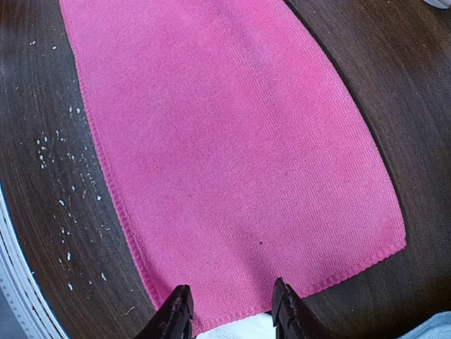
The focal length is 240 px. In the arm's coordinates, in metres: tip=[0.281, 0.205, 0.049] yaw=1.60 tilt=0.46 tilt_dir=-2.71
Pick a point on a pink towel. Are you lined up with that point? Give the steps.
Pink towel: pixel (246, 176)
Where the gripper would land: (245, 264)
Gap right in the image ~ 0.002 m
Gap up in the image ~ 0.050 m
Image right, in the arm's axes = (cos(yaw), sin(yaw)) = (cos(1.60), sin(1.60)) = (-0.029, 1.000)
Image up, in the arm's axes = (-sin(yaw), cos(yaw)) = (-1.000, -0.029)
Move = gap right * image right + gap up * image up = 0.002 * (-0.029, 1.000) + 0.050 * (-1.000, -0.029) = (-0.050, 0.001) m
Target = tip + move = (0.281, 0.205) + (-0.050, 0.001) = (0.231, 0.206) m
Distance to move = sqrt((-0.050)**2 + 0.001**2) = 0.050 m
Lined up (within 0.02 m)? 0.050 >= 0.02, so no
